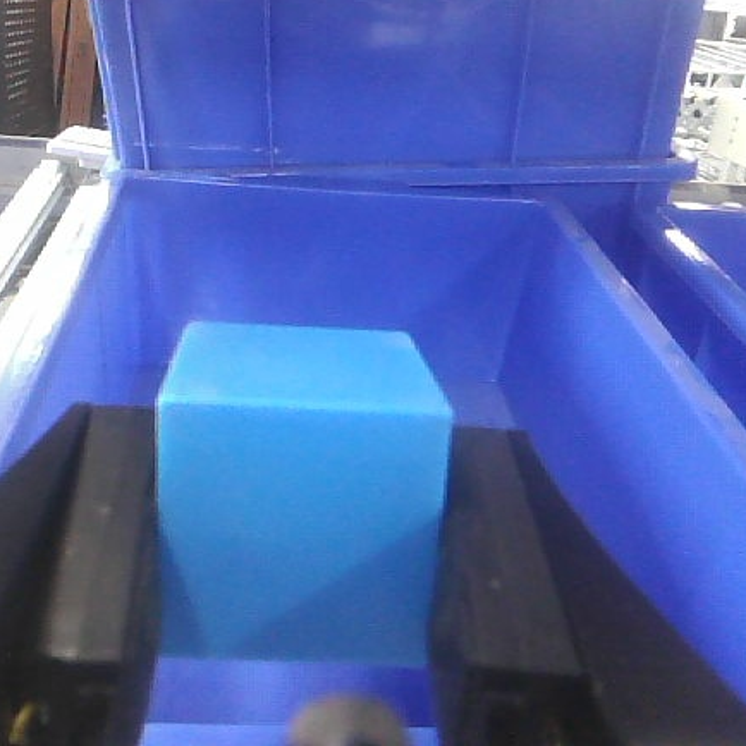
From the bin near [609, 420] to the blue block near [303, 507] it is 45 centimeters.
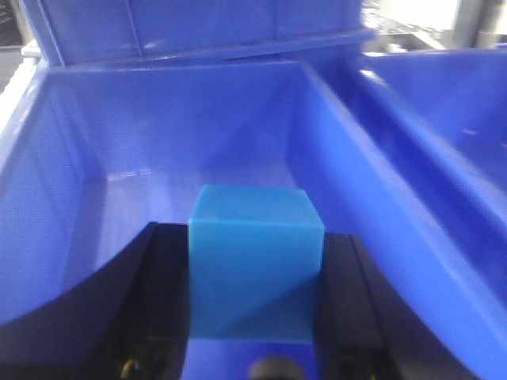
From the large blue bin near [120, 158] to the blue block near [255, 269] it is 50 centimeters.
